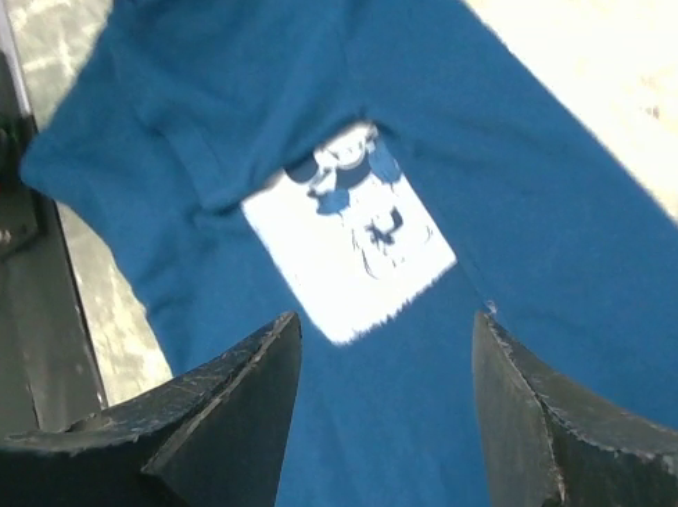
How far left/right must the TCP travel to sit in line with the navy cloth located at (276, 40)?
=> 8.5 centimetres to the left
How far ahead of your fingertips is the navy cloth located at (276, 40), counting only the way the gripper faces?
=> 27.7 centimetres
